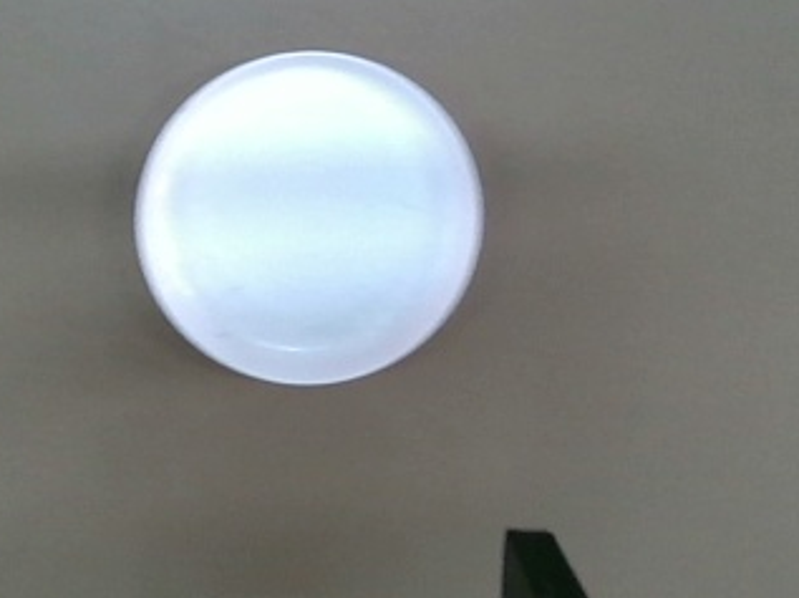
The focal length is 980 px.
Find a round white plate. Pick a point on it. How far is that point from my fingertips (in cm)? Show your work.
Where the fingertips would meet: at (227, 554), depth ≈ 16.4 cm
Round white plate: at (311, 187), depth ≈ 53.3 cm
Ahead = object depth − fingertip depth = 53.3 − 16.4 = 36.9 cm
Right of the fingertips ≈ 2.2 cm
Down from the fingertips ≈ -6.6 cm
Distance = √(ahead² + right² + down²) = √(36.9² + 2.2² + (-6.6)²) = 37.6 cm
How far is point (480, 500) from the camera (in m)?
0.580
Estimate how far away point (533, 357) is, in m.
0.565
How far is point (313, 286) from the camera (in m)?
0.543
